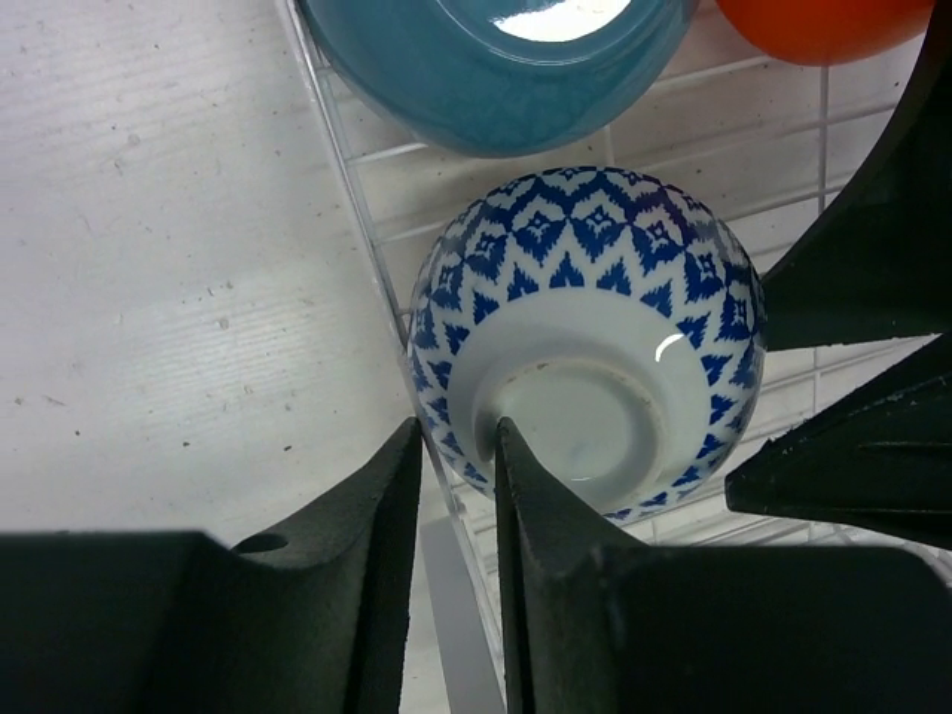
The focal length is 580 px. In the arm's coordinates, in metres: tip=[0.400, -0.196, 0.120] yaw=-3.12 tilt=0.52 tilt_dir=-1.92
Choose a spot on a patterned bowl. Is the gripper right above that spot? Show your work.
Patterned bowl: pixel (589, 304)
Spot straight below the gripper: (447, 439)
Gap right in the picture ~ 0.033 m
Gap up in the picture ~ 0.039 m
Picture right, in the arm's axes = (cos(yaw), sin(yaw)) = (cos(-3.12), sin(-3.12)) = (-1.000, -0.022)
Picture up, in the arm's axes = (-sin(yaw), cos(yaw)) = (0.022, -1.000)
Move = gap right * picture right + gap up * picture up = 0.033 * (-1.000, -0.022) + 0.039 * (0.022, -1.000) = (-0.032, -0.040) m
New position = tip + move = (0.400, -0.196) + (-0.032, -0.040) = (0.368, -0.236) m
Distance to move = sqrt((-0.032)**2 + (-0.040)**2) = 0.051 m
Lined up (within 0.02 m)? 0.051 >= 0.02, so no
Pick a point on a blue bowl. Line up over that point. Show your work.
Blue bowl: pixel (487, 78)
Spot straight below the gripper: (447, 439)
Gap right in the picture ~ 0.012 m
Gap up in the picture ~ 0.090 m
Picture right, in the arm's axes = (cos(yaw), sin(yaw)) = (cos(-3.12), sin(-3.12)) = (-1.000, -0.022)
Picture up, in the arm's axes = (-sin(yaw), cos(yaw)) = (0.022, -1.000)
Move = gap right * picture right + gap up * picture up = 0.012 * (-1.000, -0.022) + 0.090 * (0.022, -1.000) = (-0.010, -0.090) m
New position = tip + move = (0.400, -0.196) + (-0.010, -0.090) = (0.390, -0.286) m
Distance to move = sqrt((-0.010)**2 + (-0.090)**2) = 0.091 m
Already lined up (within 0.02 m)? 0.091 >= 0.02, so no
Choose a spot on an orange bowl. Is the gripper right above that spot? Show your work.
Orange bowl: pixel (814, 33)
Spot straight below the gripper: (447, 439)
Gap right in the picture ~ 0.114 m
Gap up in the picture ~ 0.108 m
Picture right, in the arm's axes = (cos(yaw), sin(yaw)) = (cos(-3.12), sin(-3.12)) = (-1.000, -0.022)
Picture up, in the arm's axes = (-sin(yaw), cos(yaw)) = (0.022, -1.000)
Move = gap right * picture right + gap up * picture up = 0.114 * (-1.000, -0.022) + 0.108 * (0.022, -1.000) = (-0.112, -0.111) m
New position = tip + move = (0.400, -0.196) + (-0.112, -0.111) = (0.288, -0.307) m
Distance to move = sqrt((-0.112)**2 + (-0.111)**2) = 0.158 m
Lined up (within 0.02 m)? 0.158 >= 0.02, so no
